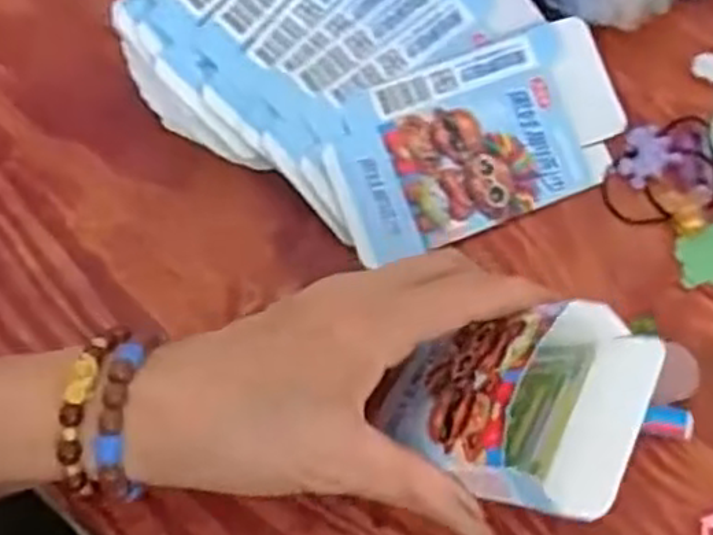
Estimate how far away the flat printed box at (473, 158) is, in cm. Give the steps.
Edge pixels: (335, 199), (614, 90)
Actual size ≈ 14.6 cm
Apparent size = sqrt((614 - 335)^2 + (199 - 90)^2) = 300 px
Focal length ≈ 900 px
Depth = focal length * actual size / apparent size = 900 * 14.6 / 300 = 43.8 cm
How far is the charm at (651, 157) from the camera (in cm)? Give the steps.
Edge pixels: (615, 176), (671, 135)
Actual size ≈ 3.4 cm
Apparent size = sqrt((671 - 615)^2 + (176 - 135)^2) = 69 px
Depth = focal length * actual size / apparent size = 900 * 3.4 / 69 = 44.3 cm
